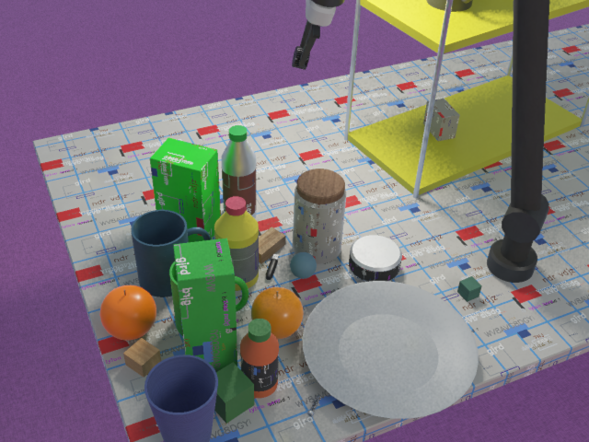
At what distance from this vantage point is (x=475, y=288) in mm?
1150

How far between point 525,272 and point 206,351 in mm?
534

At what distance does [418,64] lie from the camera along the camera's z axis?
173.4cm

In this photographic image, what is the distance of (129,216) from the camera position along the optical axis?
1293 mm

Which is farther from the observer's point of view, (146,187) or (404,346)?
(146,187)

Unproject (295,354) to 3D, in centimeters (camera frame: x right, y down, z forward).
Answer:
(0.2, 19.4, 107.4)

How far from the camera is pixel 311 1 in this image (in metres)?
1.066

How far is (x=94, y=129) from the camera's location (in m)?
1.494

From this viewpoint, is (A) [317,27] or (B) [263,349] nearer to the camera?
(B) [263,349]

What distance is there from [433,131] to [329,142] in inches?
8.21

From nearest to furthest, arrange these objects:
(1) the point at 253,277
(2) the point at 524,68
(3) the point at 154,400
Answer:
1. (3) the point at 154,400
2. (2) the point at 524,68
3. (1) the point at 253,277

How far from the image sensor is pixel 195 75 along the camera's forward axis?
9.492 feet

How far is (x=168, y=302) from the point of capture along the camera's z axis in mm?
1143

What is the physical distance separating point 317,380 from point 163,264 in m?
0.292

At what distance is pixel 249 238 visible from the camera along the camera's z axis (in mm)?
1104

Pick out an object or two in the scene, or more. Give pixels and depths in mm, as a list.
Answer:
- block (233, 392): 963 mm
- cube (469, 288): 1150 mm

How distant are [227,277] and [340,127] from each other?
27.43 inches

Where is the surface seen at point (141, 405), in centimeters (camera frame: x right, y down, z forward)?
(-20.8, 25.1, 99.9)
